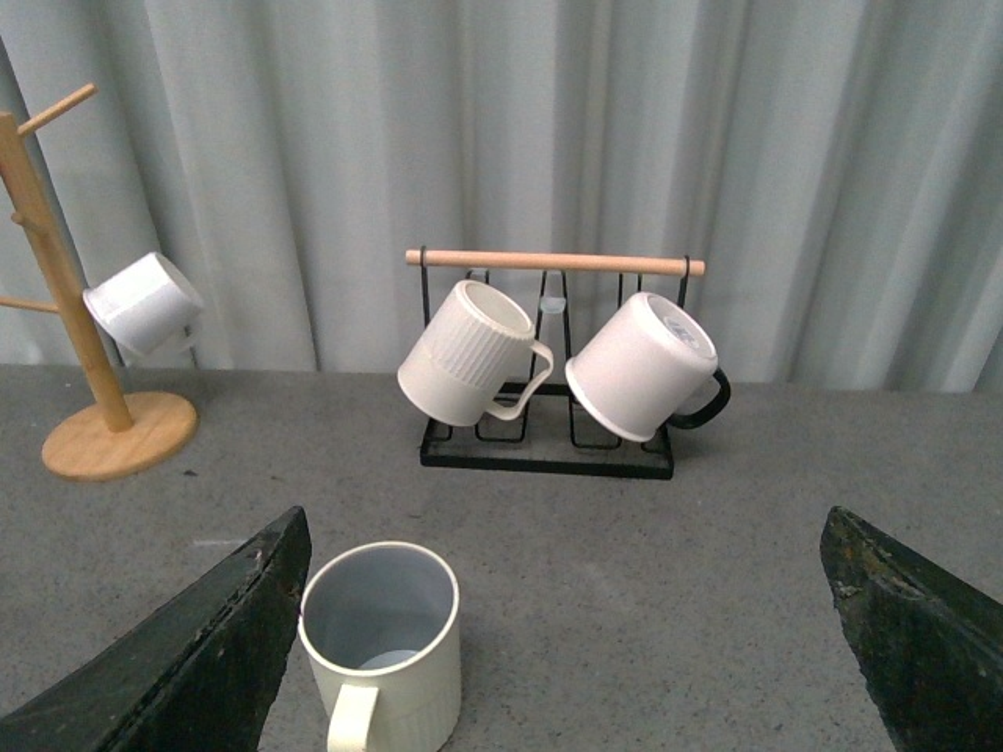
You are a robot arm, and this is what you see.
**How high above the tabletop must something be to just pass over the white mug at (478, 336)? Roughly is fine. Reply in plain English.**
Its top is 158 millimetres up.

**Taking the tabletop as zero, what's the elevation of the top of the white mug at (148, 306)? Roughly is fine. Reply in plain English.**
It reaches 166 millimetres.

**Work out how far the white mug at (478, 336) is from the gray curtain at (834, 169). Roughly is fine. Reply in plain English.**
About 387 millimetres.

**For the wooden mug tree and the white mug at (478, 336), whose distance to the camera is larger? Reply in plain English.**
It's the wooden mug tree.

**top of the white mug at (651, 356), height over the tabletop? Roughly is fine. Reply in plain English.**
It reaches 160 millimetres.

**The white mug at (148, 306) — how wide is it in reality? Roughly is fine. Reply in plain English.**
About 77 millimetres across.

